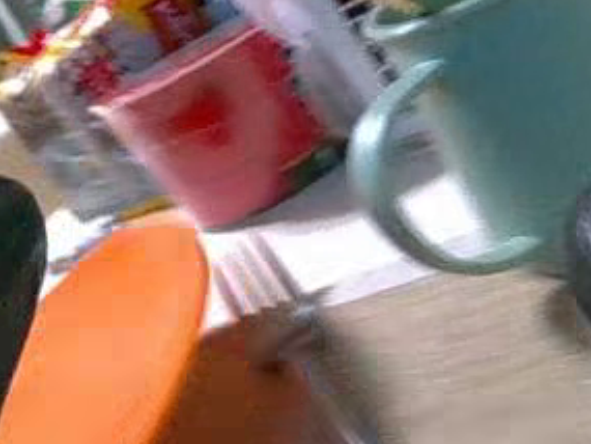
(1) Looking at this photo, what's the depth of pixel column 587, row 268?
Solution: 10.1 centimeters
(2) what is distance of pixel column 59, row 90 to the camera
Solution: 51.0 centimeters
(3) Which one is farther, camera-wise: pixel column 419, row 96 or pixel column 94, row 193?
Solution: Pixel column 94, row 193
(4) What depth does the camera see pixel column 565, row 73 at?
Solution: 18.6 centimeters
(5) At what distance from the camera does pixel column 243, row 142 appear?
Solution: 39.2 centimeters
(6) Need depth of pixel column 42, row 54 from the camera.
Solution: 54.0 centimeters
